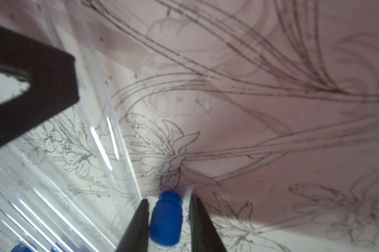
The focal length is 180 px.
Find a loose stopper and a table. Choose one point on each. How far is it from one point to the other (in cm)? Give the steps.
Loose stopper: at (165, 218), depth ≈ 8.0 cm
Table: at (278, 117), depth ≈ 6.4 cm
Difference across the image ≈ 5.9 cm
Depth difference = 8.0 - 6.4 = 1.6 cm
Distance = sqrt(difference across the image^2 + depth difference^2) = sqrt(5.9^2 + 1.6^2) = 6.1 cm
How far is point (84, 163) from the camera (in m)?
0.11
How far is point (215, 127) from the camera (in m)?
0.07
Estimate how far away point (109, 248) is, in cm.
14.5
